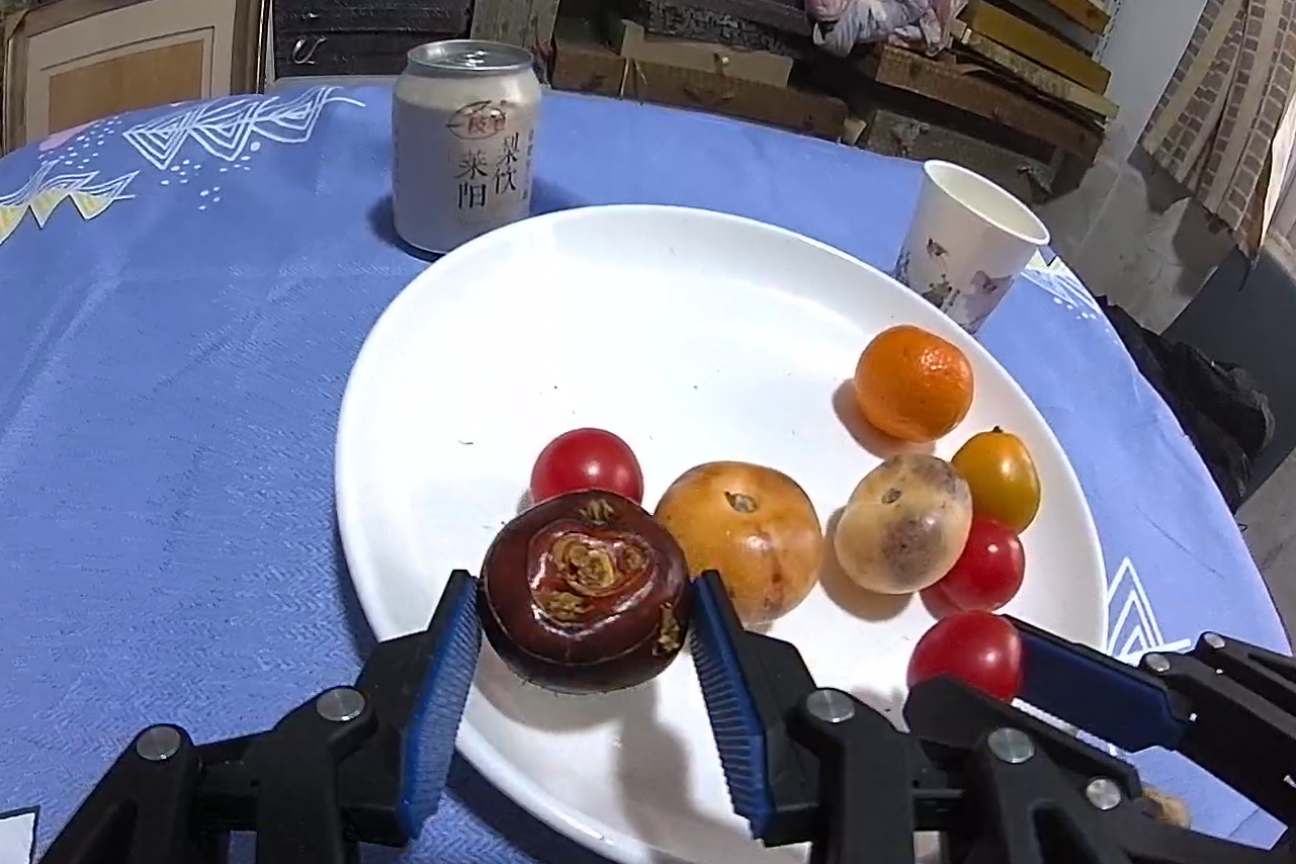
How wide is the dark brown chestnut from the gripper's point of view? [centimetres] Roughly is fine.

4 centimeters

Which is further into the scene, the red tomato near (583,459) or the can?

The can

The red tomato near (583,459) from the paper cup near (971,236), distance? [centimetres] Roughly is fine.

21 centimeters

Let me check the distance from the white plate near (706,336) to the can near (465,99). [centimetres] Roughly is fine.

13 centimeters

